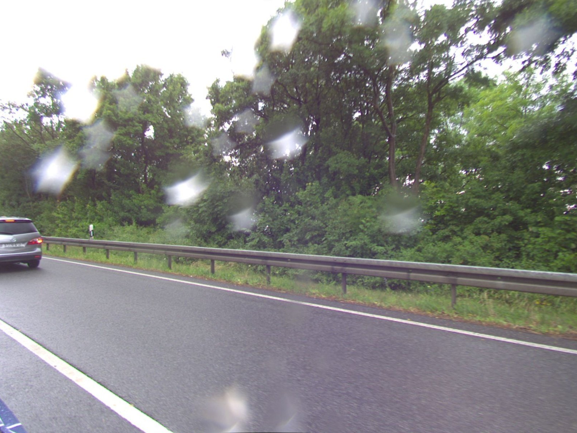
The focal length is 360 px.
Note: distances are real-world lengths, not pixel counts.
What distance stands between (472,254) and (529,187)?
9.04 feet

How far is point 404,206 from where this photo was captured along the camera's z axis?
10147mm

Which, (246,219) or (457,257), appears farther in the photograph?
(246,219)

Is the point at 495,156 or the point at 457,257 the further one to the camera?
the point at 495,156

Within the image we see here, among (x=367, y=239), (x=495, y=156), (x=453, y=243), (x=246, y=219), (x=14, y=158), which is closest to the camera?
(x=453, y=243)

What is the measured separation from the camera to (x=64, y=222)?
21.4m

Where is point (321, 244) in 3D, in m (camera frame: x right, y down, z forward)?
(0.91, 0.77, 10.14)

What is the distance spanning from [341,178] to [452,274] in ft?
23.7

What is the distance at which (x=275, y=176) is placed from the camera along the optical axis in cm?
1345

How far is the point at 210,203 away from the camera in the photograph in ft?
43.7

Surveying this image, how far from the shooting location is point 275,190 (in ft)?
46.4

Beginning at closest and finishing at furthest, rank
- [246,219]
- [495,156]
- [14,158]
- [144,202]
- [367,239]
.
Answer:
[367,239] → [495,156] → [246,219] → [144,202] → [14,158]

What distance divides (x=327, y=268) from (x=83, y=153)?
60.4ft

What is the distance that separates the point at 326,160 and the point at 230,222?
13.5 ft

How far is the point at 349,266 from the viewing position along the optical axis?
696cm

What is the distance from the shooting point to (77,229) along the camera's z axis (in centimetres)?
2000

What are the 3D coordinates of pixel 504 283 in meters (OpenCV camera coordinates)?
(3.12, 0.95, 5.39)

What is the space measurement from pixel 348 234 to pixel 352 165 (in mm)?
2367

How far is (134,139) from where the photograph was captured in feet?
57.1

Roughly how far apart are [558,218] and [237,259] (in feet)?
24.4

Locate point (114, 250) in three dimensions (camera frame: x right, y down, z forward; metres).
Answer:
(-6.26, 1.17, 12.59)

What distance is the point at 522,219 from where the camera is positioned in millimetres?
8399

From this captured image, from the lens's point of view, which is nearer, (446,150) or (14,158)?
(446,150)
